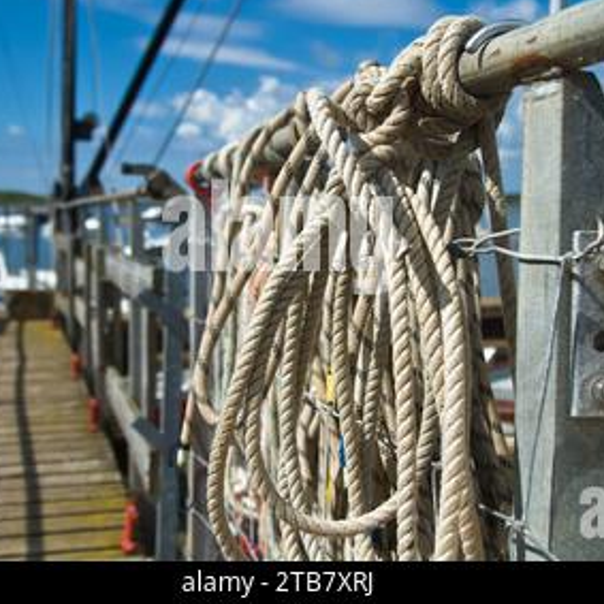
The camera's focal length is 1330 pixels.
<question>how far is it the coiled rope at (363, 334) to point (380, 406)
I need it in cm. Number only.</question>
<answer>7.6</answer>
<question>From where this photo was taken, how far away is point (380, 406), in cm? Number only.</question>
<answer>128.1</answer>
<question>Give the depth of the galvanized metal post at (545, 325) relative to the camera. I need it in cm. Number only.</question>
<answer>102.7</answer>
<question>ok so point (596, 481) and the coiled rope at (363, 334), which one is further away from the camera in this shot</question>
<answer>coiled rope at (363, 334)</answer>
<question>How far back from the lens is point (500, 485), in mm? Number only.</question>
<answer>1154</answer>
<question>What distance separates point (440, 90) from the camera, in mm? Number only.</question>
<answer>1136</answer>
